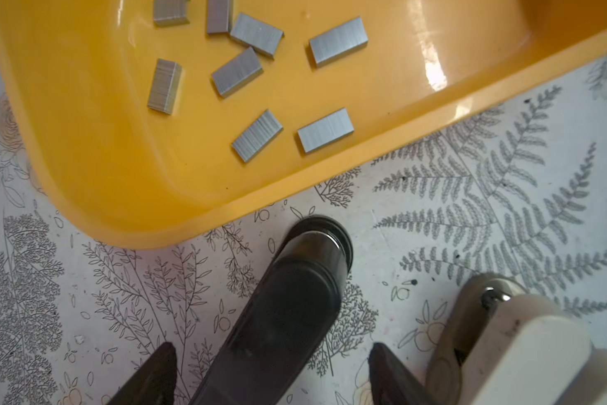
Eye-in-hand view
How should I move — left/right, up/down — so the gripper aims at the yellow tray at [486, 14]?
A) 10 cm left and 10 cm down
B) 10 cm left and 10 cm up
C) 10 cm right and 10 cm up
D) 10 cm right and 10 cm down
C
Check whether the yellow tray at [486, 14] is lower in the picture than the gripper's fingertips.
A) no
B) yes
A
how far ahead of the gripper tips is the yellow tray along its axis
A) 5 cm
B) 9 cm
B
